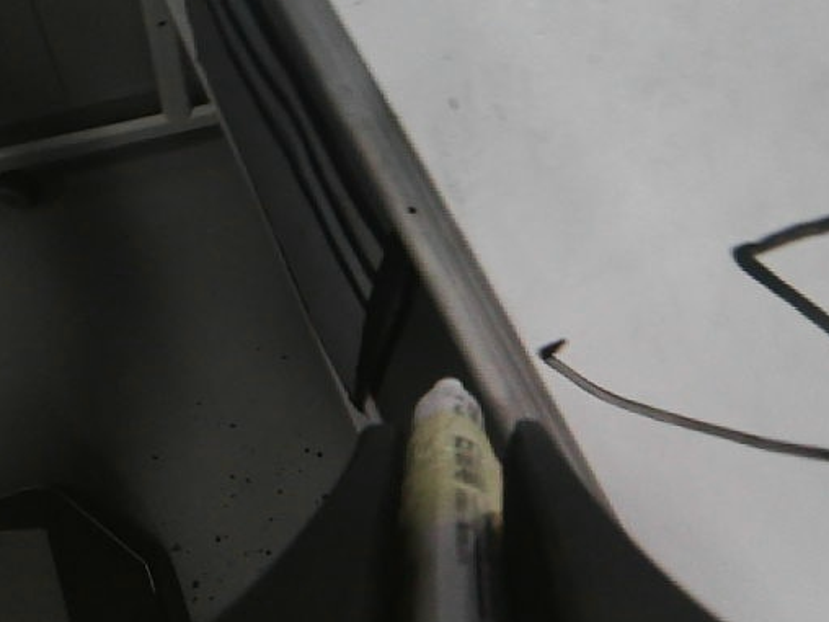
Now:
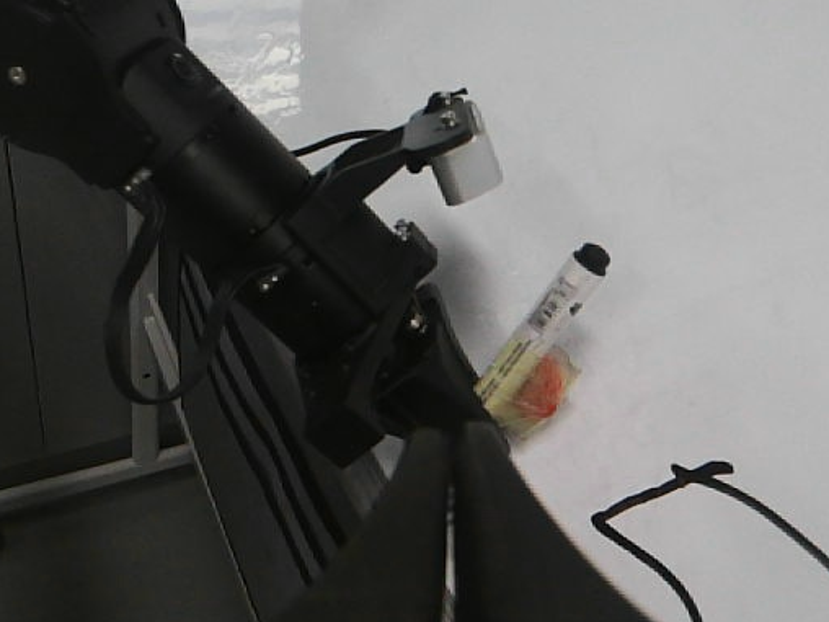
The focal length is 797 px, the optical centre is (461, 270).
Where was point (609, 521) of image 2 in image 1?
[761, 257]
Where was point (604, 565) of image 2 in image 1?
[748, 317]
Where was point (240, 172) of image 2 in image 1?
moved
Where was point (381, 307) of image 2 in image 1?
moved
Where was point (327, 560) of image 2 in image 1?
[361, 251]
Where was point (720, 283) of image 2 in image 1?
out of view
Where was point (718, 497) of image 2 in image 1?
out of view
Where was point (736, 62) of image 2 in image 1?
out of view
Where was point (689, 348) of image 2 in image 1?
out of view
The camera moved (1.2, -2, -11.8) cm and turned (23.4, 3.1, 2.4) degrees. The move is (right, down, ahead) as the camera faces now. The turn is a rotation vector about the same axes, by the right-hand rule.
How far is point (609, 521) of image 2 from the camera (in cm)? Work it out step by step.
In image 1: (761, 257)
Lens distortion: small
Without the rotation = (761, 257) rotated by (-23.4, -3.1, -2.4) degrees = (740, 583)
Disparity in x = 740 - 609 = 131 px
Pixels from centre = 740 - 461 = 279 px
Depth = (focal length · move right - pixels from centre · move ahead) / disparity = (797 · 1.2 - 279 · (-11.8)) / 131 = (956.4 - (-3292.2)) / 131 = 4248.6 / 131 = 32.4 cm
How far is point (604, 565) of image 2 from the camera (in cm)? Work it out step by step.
In image 1: (748, 317)
Lens distortion: small
Without the rotation = (748, 317) rotated by (-23.4, -3.1, -2.4) degrees = (738, 654)
Disparity in x = 738 - 604 = 134 px
Pixels from centre = 738 - 461 = 277 px
Depth = (focal length · move right - pixels from centre · move ahead) / disparity = (797 · 1.2 - 277 · (-11.8)) / 134 = (956.4 - (-3268.6)) / 134 = 4225 / 134 = 31.5 cm
